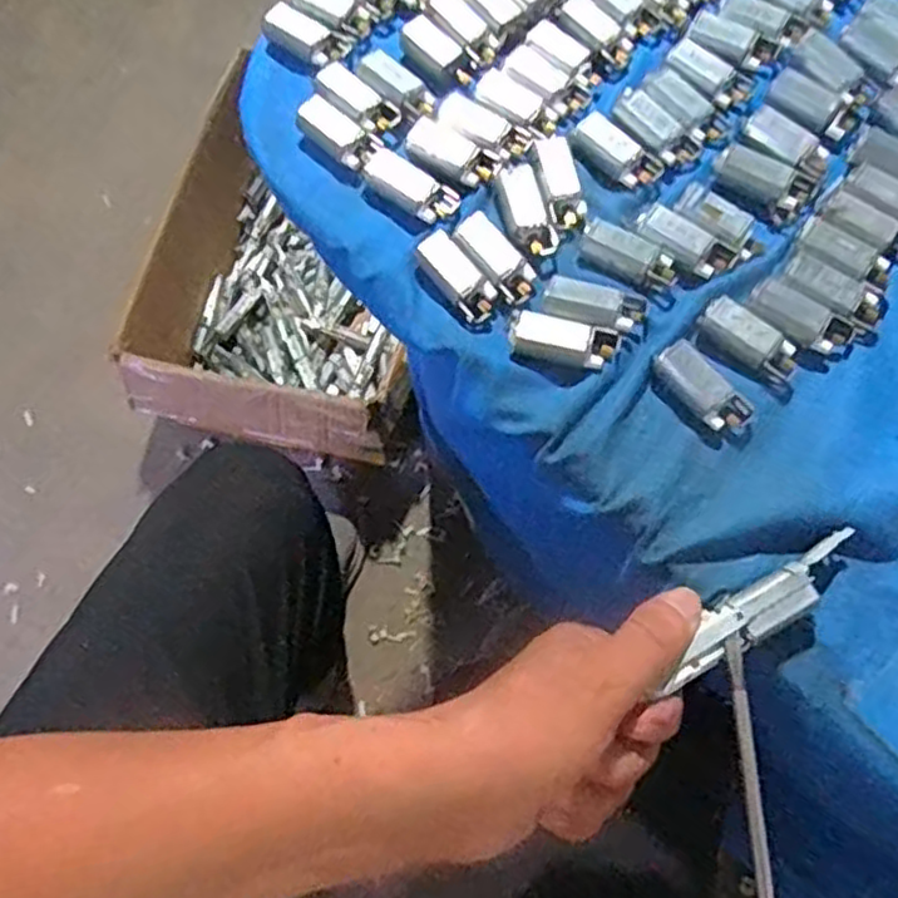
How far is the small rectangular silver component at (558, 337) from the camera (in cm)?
36.4
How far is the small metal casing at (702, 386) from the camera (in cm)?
35.7
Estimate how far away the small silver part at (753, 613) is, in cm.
31.8
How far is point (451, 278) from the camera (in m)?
0.372
